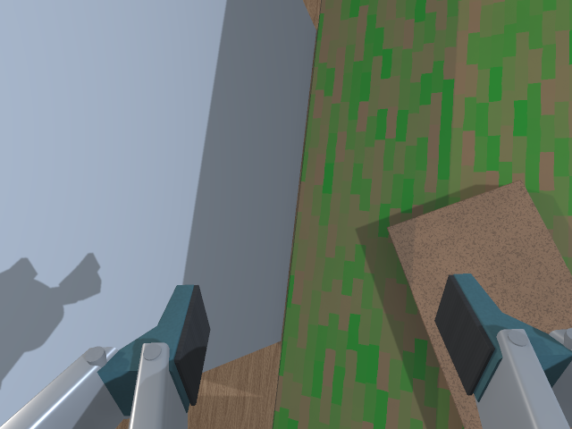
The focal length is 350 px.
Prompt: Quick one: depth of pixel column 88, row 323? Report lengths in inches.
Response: 20.0 inches

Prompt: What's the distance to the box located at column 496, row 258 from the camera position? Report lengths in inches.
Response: 13.0 inches

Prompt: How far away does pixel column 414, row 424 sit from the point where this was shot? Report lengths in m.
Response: 0.352 metres

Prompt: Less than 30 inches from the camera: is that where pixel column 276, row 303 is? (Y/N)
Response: N

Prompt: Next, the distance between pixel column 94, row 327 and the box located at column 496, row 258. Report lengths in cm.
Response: 52.9 centimetres

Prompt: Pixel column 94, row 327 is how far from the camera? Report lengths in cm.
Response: 51.8 centimetres

